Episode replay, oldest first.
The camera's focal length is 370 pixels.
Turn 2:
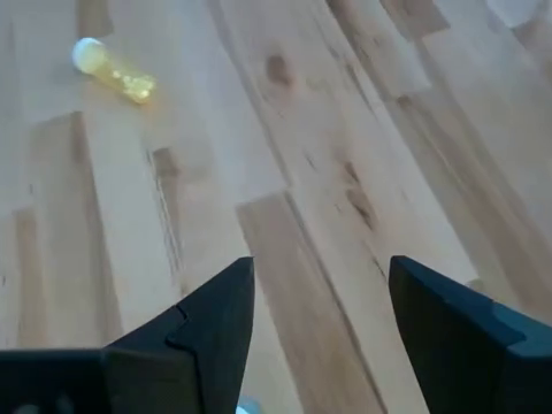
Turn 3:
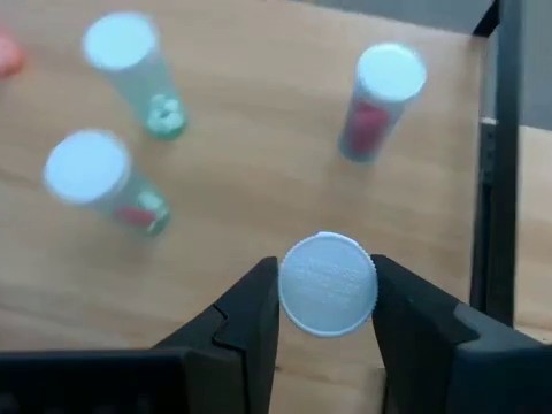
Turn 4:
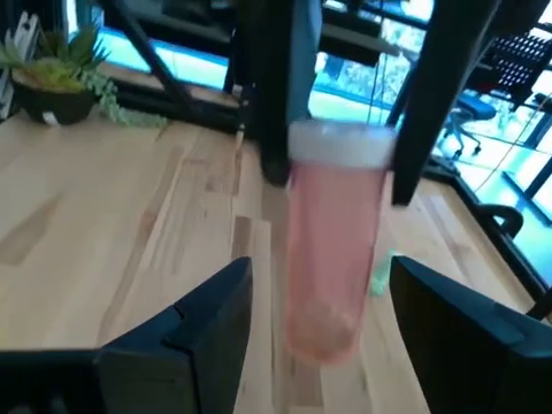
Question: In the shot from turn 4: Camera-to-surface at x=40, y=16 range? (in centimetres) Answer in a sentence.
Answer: The estimated depth of the surface at x=40, y=16 from the camera is 52.4 cm.

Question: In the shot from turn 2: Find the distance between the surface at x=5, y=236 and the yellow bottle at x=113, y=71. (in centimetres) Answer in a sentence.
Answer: The yellow bottle at x=113, y=71 lies at a distance from the surface at x=5, y=236 of about 14.7 cm.

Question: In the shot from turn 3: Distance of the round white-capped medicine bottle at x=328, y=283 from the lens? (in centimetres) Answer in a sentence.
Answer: Looking through the camera, the round white-capped medicine bottle at x=328, y=283 is about 9.6 cm away.

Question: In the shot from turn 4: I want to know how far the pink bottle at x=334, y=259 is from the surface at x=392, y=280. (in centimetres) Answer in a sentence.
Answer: The distance separating the pink bottle at x=334, y=259 and the surface at x=392, y=280 is roughly 2.2 cm.

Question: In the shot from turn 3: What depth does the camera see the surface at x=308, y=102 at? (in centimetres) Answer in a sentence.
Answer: As far as I can tell, the surface at x=308, y=102 is 20.9 cm from the camera.

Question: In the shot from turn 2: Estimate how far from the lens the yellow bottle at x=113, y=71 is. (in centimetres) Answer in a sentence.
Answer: The range from the camera to the yellow bottle at x=113, y=71 is 30.6 cm.

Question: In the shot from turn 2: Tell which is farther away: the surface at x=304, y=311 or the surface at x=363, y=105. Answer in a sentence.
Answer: Ranking the surface at x=304, y=311 and the surface at x=363, y=105 by depth, the farther comes out as the surface at x=363, y=105.

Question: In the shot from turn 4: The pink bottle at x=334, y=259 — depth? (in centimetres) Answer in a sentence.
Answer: The pink bottle at x=334, y=259 lies at roughly 9.4 cm from the camera.

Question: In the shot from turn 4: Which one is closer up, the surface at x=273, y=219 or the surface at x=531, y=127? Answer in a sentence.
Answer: Between the surface at x=531, y=127 and the surface at x=273, y=219, the nearer to the camera turns out to be the surface at x=273, y=219.

